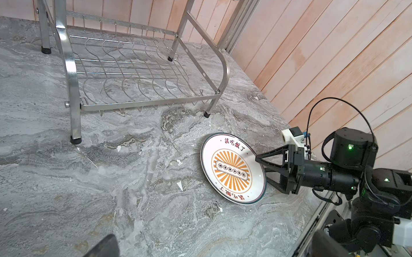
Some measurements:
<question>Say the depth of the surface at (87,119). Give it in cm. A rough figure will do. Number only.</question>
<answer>38</answer>
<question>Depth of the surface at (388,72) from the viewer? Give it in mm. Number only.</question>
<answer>581</answer>
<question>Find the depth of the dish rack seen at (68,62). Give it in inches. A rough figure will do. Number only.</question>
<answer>10</answer>
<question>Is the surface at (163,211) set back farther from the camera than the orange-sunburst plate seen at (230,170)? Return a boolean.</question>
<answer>False</answer>
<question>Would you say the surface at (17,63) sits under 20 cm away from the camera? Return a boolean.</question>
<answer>False</answer>
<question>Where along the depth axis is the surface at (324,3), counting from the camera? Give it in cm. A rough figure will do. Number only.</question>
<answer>67</answer>
